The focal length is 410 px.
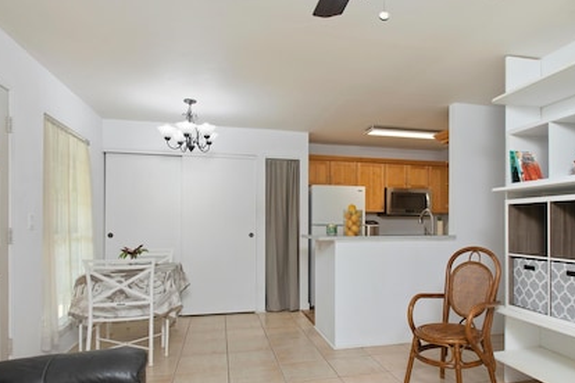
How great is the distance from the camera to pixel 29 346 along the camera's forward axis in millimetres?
3130

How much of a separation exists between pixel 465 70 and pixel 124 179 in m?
3.97

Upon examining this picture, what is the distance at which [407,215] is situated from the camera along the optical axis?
6375 millimetres

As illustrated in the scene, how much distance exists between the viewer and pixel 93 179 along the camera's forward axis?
4.92 metres

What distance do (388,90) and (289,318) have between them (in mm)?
2880

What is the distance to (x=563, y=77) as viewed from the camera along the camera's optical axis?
7.69 ft

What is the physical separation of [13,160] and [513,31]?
3362 millimetres

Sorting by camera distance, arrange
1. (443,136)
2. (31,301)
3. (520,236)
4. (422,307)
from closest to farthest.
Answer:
1. (520,236)
2. (31,301)
3. (422,307)
4. (443,136)

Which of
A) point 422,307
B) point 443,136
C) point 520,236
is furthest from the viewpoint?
point 443,136

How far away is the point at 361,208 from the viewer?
18.5 feet

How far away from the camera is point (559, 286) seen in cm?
225

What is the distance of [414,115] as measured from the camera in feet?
15.4

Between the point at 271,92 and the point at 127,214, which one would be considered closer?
the point at 271,92

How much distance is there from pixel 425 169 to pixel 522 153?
12.1 ft

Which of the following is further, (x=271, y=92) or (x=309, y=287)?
(x=309, y=287)

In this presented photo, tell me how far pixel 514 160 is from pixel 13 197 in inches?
134

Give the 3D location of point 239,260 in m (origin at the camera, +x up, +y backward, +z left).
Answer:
(-0.89, -5.36, 0.59)

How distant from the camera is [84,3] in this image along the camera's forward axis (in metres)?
2.55

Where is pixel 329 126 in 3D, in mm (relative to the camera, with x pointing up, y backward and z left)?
(810, -5335, -563)

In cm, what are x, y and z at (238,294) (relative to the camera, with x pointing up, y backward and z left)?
(-133, -532, 61)

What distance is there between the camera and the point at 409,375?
2.60 meters

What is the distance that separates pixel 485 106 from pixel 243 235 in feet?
10.6

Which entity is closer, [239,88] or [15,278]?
[15,278]
